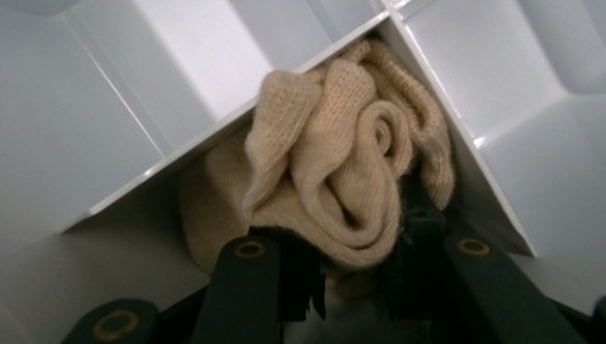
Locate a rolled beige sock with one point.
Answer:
(349,170)

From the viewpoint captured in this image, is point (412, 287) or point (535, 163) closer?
point (412, 287)

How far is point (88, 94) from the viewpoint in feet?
0.362

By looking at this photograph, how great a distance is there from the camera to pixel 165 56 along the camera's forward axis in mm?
120

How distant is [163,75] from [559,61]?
135 millimetres

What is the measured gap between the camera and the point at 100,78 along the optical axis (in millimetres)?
118

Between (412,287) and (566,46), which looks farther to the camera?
(566,46)

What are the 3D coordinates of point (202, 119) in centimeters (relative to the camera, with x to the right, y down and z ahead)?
(-3.4, -1.8, 12.4)

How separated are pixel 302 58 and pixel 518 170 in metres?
0.086

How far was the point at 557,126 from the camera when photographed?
0.127m

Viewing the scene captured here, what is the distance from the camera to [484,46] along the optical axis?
123 mm

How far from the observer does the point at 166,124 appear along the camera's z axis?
0.405 ft

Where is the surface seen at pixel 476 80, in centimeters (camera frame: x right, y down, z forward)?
(6.0, -3.2, 12.5)

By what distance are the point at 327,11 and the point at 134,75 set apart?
2.59 inches

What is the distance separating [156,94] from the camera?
0.398 ft

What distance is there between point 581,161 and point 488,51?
0.052m

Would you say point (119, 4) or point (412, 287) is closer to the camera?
point (412, 287)

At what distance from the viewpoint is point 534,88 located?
126mm
